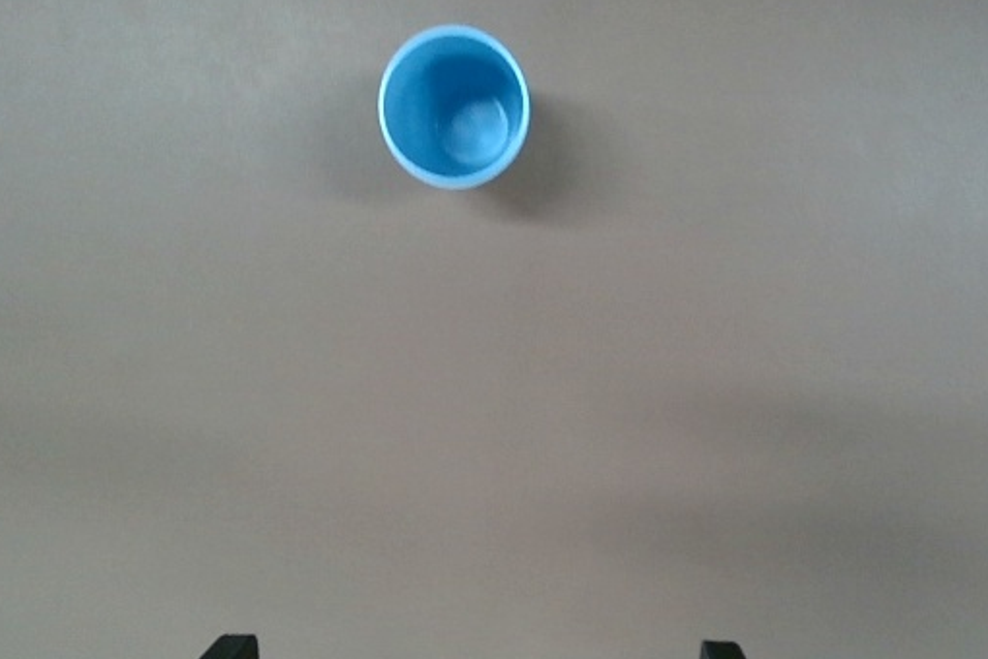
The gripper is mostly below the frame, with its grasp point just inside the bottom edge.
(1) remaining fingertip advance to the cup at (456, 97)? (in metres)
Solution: 0.342 metres
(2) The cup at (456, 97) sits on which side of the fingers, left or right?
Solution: left
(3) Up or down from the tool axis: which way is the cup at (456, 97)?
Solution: up
